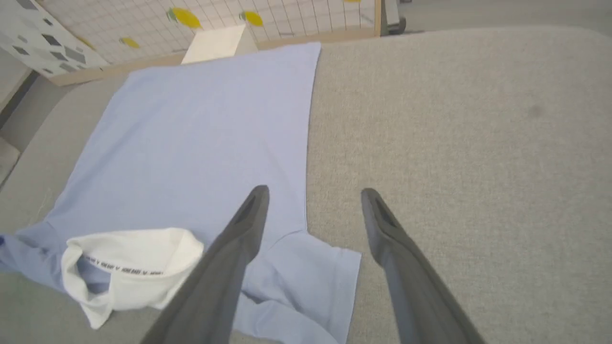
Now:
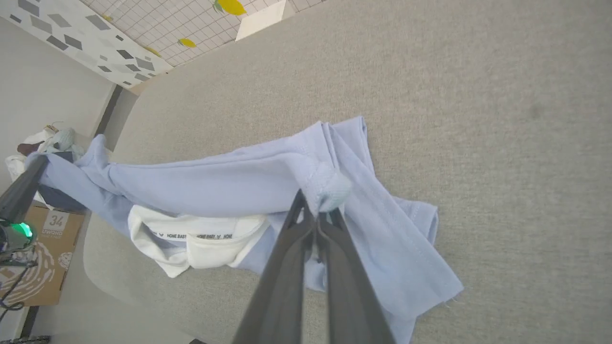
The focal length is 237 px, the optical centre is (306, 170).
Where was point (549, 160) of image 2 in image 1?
[443, 229]
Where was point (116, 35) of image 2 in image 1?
[44, 18]
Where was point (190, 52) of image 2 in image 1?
[132, 53]
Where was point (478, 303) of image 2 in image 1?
out of view
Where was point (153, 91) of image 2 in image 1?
[83, 95]
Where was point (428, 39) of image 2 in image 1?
[365, 110]
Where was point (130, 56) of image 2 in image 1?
[57, 43]
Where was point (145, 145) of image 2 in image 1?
[64, 159]
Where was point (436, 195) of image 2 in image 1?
[360, 250]
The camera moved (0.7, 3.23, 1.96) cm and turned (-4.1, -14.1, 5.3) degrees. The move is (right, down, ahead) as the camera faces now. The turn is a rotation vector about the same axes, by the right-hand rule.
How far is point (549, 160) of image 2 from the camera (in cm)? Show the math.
Same point in image 1: (443, 229)
Lens distortion: too large to triangulate
Depth by eye ≈ 16.1 cm
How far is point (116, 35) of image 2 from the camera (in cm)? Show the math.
Same point in image 1: (44, 18)
Lens distortion: too large to triangulate
Depth by eye ≈ 109.9 cm
